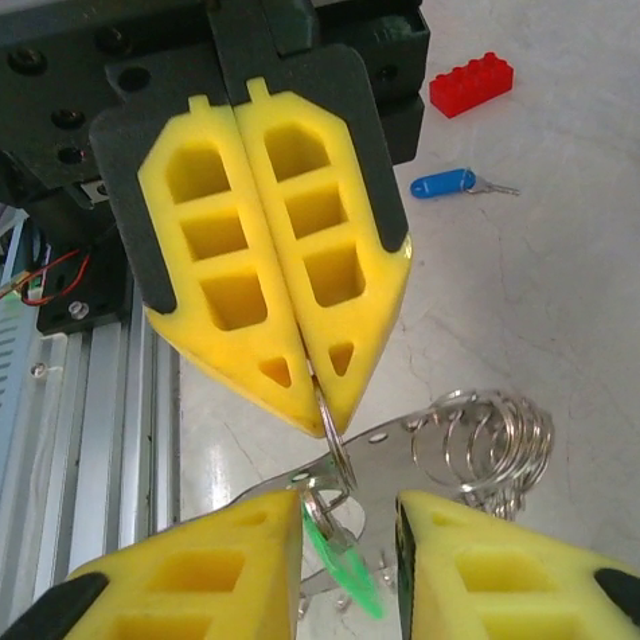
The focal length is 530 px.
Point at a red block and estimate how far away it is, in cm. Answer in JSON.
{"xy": [486, 78], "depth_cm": 43.7}
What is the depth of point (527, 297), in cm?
33.4
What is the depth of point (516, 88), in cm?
45.2
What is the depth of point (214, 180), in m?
0.101
